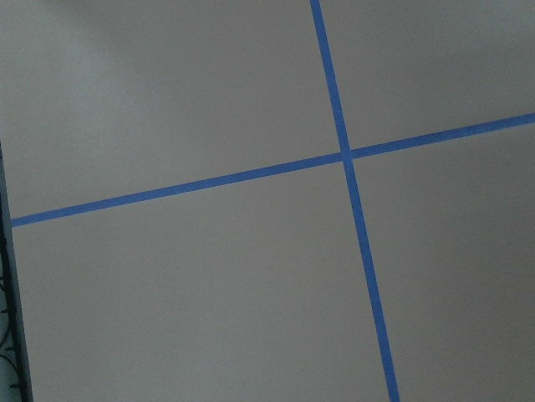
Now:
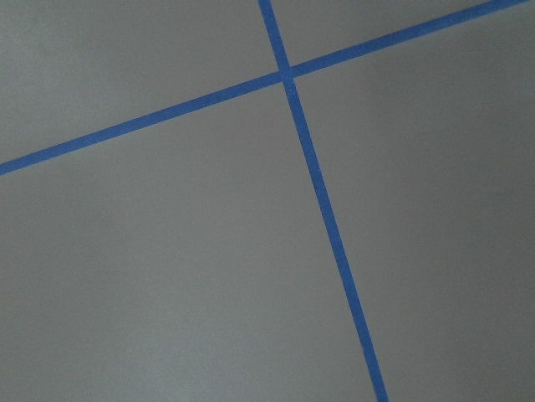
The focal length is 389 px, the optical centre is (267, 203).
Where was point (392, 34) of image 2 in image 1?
[438, 133]
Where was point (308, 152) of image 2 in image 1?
[358, 221]
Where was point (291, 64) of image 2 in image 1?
[351, 148]
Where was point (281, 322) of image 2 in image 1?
[319, 368]
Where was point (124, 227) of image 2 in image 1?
[194, 265]
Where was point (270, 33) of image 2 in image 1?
[336, 122]
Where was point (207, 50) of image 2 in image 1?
[284, 130]
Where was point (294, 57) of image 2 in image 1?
[355, 142]
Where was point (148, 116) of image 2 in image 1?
[228, 176]
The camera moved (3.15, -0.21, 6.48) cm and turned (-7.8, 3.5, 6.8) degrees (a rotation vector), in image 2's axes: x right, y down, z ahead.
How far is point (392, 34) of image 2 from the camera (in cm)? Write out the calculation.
In image 1: (438, 133)
Lens distortion: small
With the camera's turn undone = (438, 133) rotated by (7.8, -3.5, -6.8) degrees = (404, 60)
Disparity in y = 60 − 34 = 26 px
Pixels from centre = 60 − 203 = -143 px
Depth = (focal length × move down − pixels from centre × move ahead) ÷ disparity = (389 × (-0.21) − (-143) × 6.48) ÷ 26 = (-81.69 − (-926.64)) ÷ 26 = 844.95 ÷ 26 = 32.5 cm
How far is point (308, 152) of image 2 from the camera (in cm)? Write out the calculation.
In image 1: (358, 221)
Lens distortion: small
With the camera's turn undone = (358, 221) rotated by (7.8, -3.5, -6.8) degrees = (332, 159)
Disparity in x = 332 − 308 = 24 px
Pixels from centre = 332 − 267 = 65 px
Depth = (focal length × move right − pixels from centre × move ahead) ÷ disparity = (389 × 3.15 − 65 × 6.48) ÷ 24 = (1225.35 − 421.2) ÷ 24 = 804.15 ÷ 24 = 33.5 cm
